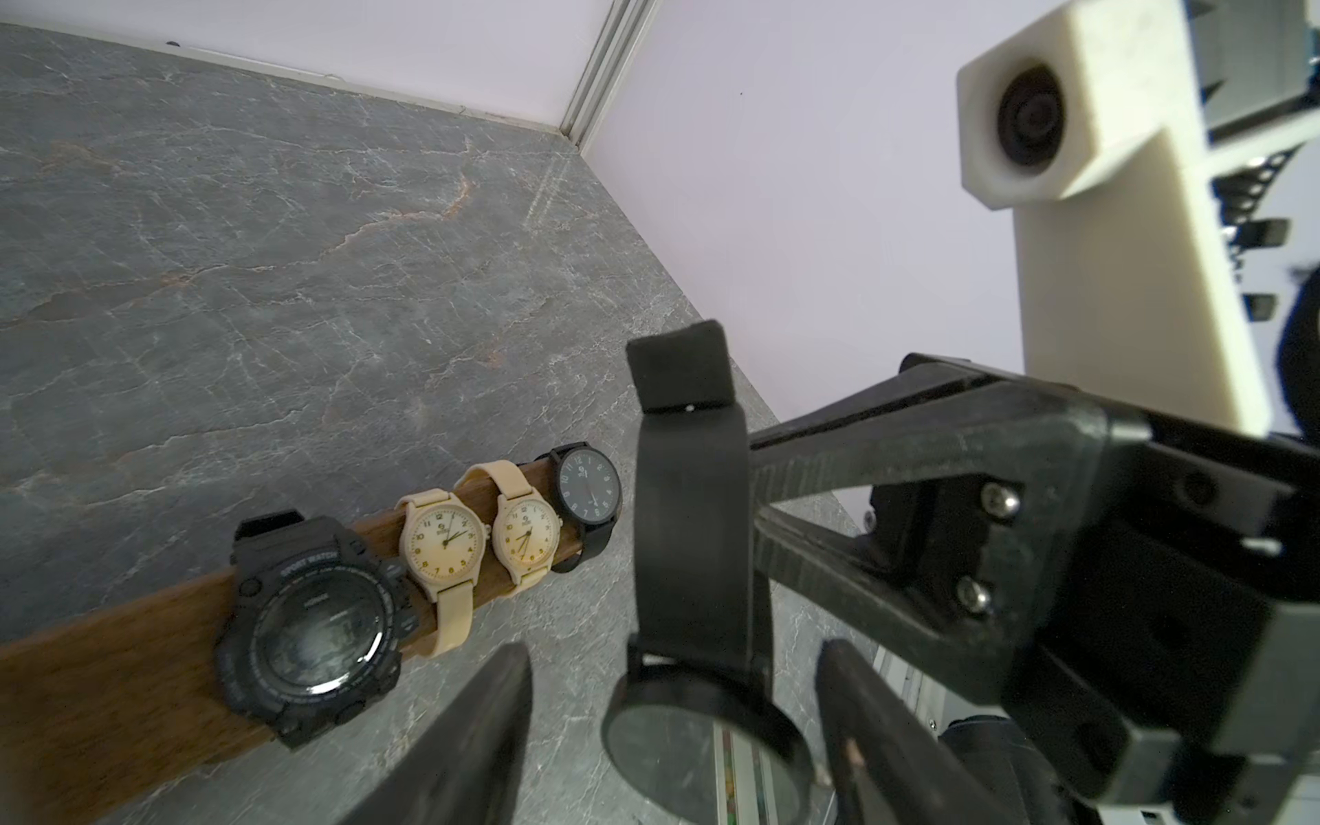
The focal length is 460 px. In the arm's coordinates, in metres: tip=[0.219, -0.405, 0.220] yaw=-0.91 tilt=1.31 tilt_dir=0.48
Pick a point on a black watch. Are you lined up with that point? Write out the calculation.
Black watch: pixel (703, 736)
Going straight down, the gripper lands at: (666, 668)
Error right in the picture: about 0.000 m
Error up in the picture: about -0.013 m
Picture right, in the arm's axes = (cos(yaw), sin(yaw)) = (cos(-0.91), sin(-0.91)) = (0.614, -0.790)
Picture up, in the arm's axes = (-sin(yaw), cos(yaw)) = (0.790, 0.614)
Move = error right * picture right + error up * picture up = 0.000 * (0.614, -0.790) + (-0.013) * (0.790, 0.614) = (-0.010, -0.008) m
Goal = tip + move = (0.219, -0.405) + (-0.010, -0.008) = (0.209, -0.413) m
Distance to move = sqrt((-0.010)^2 + (-0.008)^2) = 0.013 m
Lined up (within 0.02 m)? 0.013 < 0.02, so yes
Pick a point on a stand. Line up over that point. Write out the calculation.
Stand: pixel (129, 657)
Going straight down, the gripper lands at: (666, 668)
Error right in the picture: about -0.105 m
Error up in the picture: about 0.015 m
Picture right, in the arm's axes = (cos(yaw), sin(yaw)) = (cos(-0.91), sin(-0.91)) = (0.614, -0.790)
Picture up, in the arm's axes = (-sin(yaw), cos(yaw)) = (0.790, 0.614)
Move = error right * picture right + error up * picture up = -0.105 * (0.614, -0.790) + 0.015 * (0.790, 0.614) = (-0.053, 0.092) m
Goal = tip + move = (0.219, -0.405) + (-0.053, 0.092) = (0.166, -0.313) m
Distance to move = sqrt((-0.053)^2 + 0.092^2) = 0.106 m
Lined up before the move (within 0.02 m)? 0.106 >= 0.02, so no
